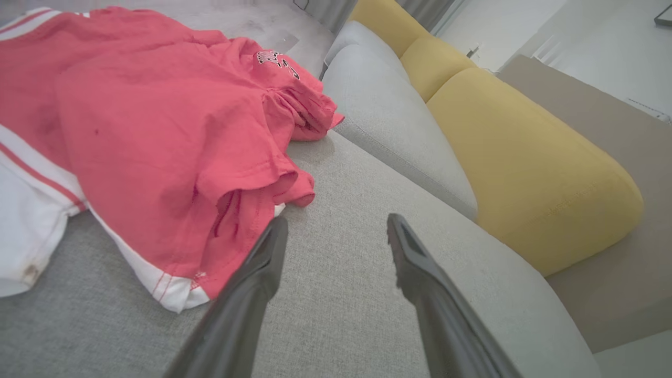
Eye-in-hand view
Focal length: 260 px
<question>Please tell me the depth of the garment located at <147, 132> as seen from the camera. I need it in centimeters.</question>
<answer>15.0 cm.</answer>
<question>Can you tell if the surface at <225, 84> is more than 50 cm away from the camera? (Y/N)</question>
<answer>N.</answer>
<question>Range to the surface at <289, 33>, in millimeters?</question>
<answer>2031 mm.</answer>
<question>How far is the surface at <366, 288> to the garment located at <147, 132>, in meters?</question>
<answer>0.202 m.</answer>
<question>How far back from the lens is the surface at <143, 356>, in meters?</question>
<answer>0.125 m.</answer>
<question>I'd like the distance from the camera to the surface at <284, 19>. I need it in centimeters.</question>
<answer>225.8 cm.</answer>
